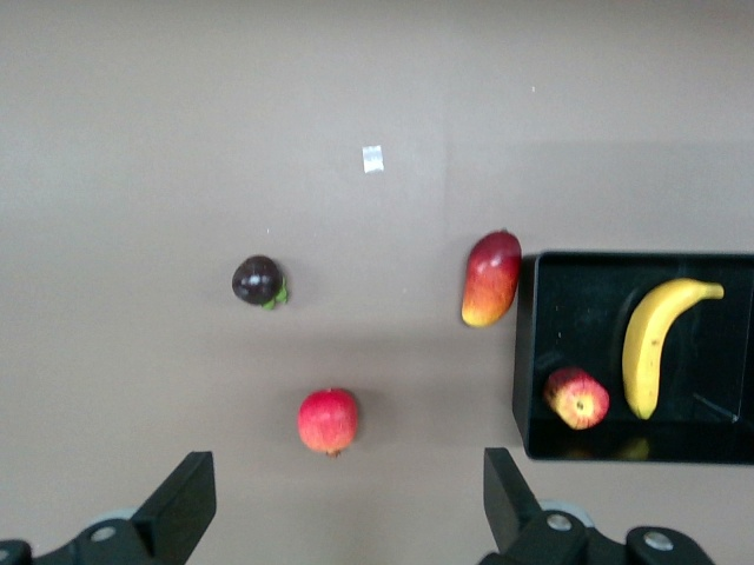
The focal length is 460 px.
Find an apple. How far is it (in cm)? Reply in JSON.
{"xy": [574, 394], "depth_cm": 54.1}
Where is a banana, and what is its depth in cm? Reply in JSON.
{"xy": [650, 323], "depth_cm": 55.6}
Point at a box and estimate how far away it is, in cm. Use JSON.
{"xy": [580, 297], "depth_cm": 59.0}
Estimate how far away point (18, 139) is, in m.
0.59
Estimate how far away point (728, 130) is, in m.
0.56
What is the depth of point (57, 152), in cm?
58.7
